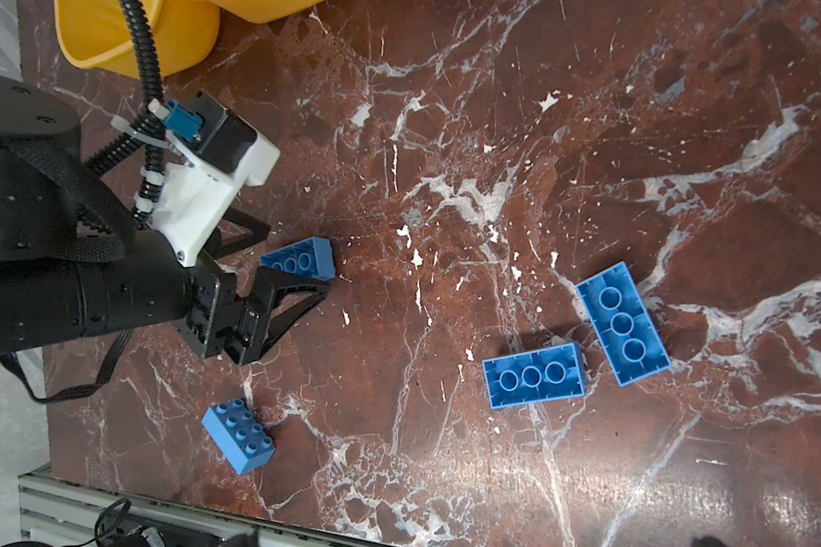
Should a gripper that must stay clear of the blue lego seen at (x=229, y=422) avoid moving right from the blue brick seen at (x=621, y=320), as seen by the camera?
(a) yes
(b) no
b
If a spotlight crossed the photo starting at the left edge, would it light the blue brick seen at (x=621, y=320) after or before lighting the centre?
(a) after
(b) before
a
If you faced the camera, which of your ears, right or left, would be nearer to the blue lego seen at (x=229, y=422)?
(a) right
(b) left
a
To drag a selection box from the center of the blue lego seen at (x=229, y=422) to the center of the blue brick seen at (x=621, y=320) in top-origin pixel coordinates, would the y displacement be positive or negative?
(a) negative
(b) positive
a
